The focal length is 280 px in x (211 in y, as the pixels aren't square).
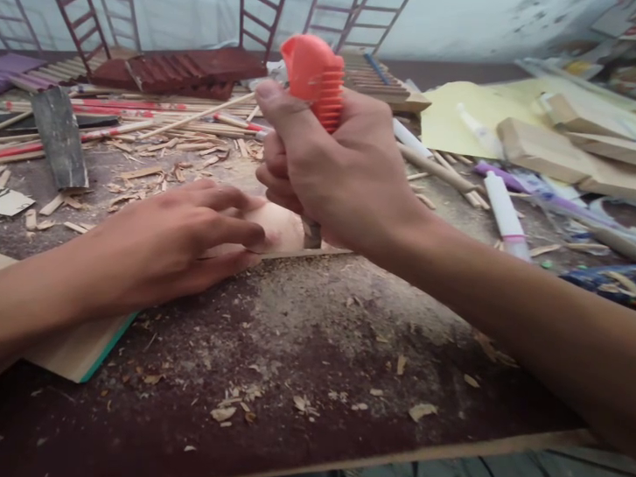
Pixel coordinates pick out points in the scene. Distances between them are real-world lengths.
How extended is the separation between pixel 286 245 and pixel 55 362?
0.167 metres

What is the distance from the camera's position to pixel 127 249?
4.54 inches

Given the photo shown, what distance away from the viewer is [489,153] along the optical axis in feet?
1.207

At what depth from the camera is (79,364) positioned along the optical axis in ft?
0.425

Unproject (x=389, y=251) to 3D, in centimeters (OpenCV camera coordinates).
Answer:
(3.1, 0.7, 15.3)

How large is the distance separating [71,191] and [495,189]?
386 mm

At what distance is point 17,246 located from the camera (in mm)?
156

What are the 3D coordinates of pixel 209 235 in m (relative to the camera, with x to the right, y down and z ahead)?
(-0.053, -0.002, 0.133)

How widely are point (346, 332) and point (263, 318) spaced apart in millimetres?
55

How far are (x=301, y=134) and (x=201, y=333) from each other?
165 millimetres

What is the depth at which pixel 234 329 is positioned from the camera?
18.4 cm

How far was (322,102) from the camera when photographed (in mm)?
137

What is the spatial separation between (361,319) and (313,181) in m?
0.139

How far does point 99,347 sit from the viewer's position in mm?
137

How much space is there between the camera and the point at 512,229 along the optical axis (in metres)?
0.305

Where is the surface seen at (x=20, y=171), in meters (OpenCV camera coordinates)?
(-0.263, -0.080, 0.184)

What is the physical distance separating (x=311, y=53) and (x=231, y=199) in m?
0.108

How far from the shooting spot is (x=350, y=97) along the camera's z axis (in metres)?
0.145
